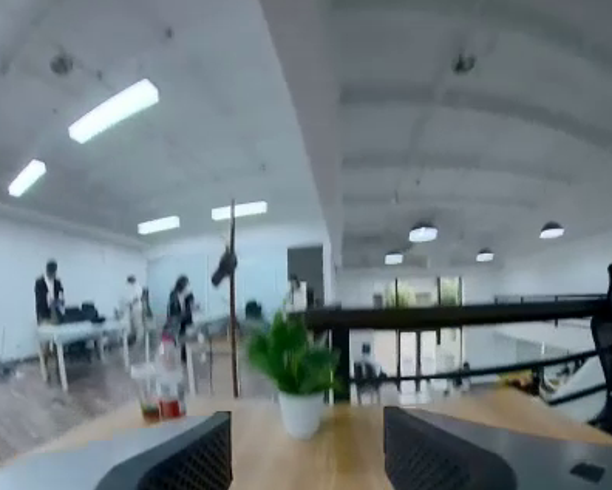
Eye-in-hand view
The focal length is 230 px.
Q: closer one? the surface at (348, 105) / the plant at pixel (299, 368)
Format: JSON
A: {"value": "plant at pixel (299, 368)"}
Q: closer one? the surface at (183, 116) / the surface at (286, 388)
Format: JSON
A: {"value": "surface at (286, 388)"}
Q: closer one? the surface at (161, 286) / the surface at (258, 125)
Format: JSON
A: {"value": "surface at (258, 125)"}
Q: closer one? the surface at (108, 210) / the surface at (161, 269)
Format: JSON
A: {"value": "surface at (108, 210)"}
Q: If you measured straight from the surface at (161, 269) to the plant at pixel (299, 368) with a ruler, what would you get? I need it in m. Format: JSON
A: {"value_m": 6.77}
